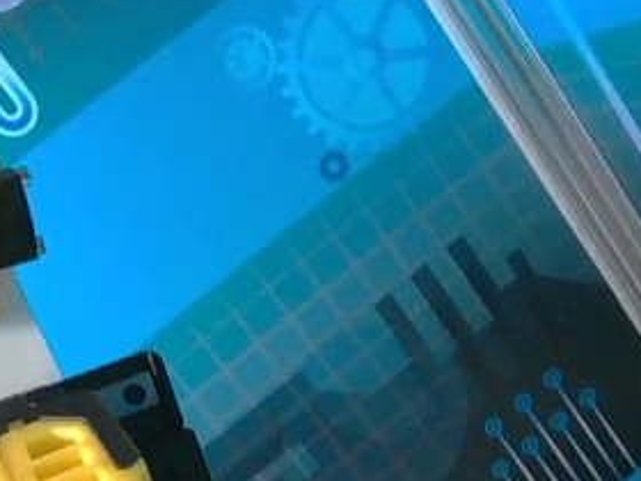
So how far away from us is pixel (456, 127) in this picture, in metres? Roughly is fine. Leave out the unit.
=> 0.85
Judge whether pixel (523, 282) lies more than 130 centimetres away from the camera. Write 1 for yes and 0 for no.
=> 0
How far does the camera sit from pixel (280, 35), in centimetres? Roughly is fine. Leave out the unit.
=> 79
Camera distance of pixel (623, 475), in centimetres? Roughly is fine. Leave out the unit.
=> 93
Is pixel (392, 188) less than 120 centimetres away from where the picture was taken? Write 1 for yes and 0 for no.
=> 1
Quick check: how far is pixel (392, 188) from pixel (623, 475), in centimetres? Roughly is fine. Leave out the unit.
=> 38
